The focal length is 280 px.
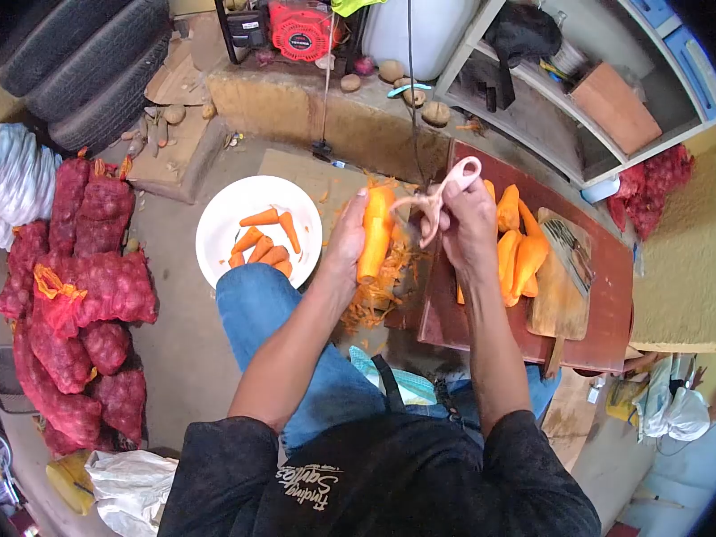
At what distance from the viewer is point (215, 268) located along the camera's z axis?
736 mm

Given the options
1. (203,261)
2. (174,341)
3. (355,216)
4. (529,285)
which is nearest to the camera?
(355,216)

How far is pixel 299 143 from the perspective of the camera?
0.904 metres

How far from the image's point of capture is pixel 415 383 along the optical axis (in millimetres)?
566

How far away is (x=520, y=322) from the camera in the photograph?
1.695 feet

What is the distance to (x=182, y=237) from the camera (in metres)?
0.842

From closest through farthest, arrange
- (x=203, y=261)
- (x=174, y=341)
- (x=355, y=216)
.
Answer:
(x=355, y=216)
(x=203, y=261)
(x=174, y=341)

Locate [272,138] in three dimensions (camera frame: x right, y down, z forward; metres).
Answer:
(-0.313, -0.485, 0.899)

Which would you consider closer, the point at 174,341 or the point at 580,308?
the point at 580,308

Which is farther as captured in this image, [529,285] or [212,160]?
[212,160]

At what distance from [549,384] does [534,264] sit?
301mm

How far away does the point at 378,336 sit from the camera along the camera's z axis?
0.885m

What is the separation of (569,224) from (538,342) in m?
0.305

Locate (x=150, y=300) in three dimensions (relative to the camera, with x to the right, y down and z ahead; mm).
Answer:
(-683, 98, 709)

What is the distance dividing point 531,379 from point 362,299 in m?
0.560

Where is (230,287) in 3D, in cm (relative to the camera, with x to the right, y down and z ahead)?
(-19.2, 2.7, 38.2)

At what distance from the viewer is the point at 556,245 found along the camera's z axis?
0.518 metres

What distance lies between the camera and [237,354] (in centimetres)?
38.9

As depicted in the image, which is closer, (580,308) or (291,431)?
(291,431)

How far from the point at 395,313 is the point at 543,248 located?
21.51 inches

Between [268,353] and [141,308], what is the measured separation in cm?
68.0

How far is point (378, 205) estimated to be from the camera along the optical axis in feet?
1.231

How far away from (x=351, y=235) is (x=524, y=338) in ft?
1.448
